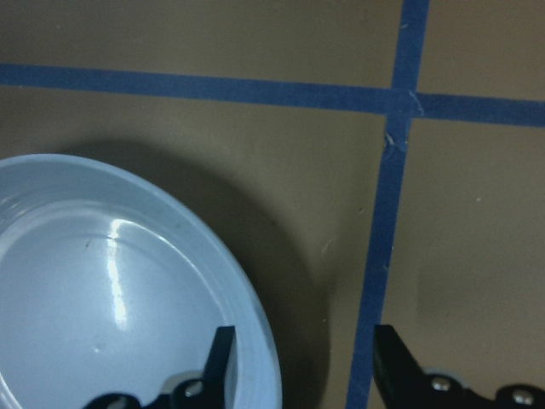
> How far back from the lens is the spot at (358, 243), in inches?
6.8in
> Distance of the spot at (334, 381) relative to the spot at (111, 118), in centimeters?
16.2cm
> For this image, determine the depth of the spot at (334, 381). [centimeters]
18.6cm
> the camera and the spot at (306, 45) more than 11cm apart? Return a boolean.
true
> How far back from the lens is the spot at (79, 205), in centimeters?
18.9cm
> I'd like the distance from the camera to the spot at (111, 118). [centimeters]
18.6cm
